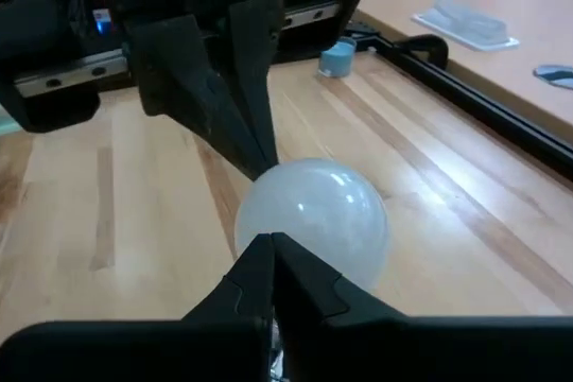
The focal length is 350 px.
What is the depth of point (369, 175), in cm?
34.4
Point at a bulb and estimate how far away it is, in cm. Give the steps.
Position in the image: (311, 201)
Endpoints: (246, 195), (389, 237)
Apparent span = √((389 - 246)² + (237 - 195)²) = 149 px
True span ≈ 5.6 cm
Distance = focal length · true span / apparent span = 350 · 5.6 / 149 = 13.2 cm
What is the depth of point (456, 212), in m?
0.305
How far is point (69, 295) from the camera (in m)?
0.256
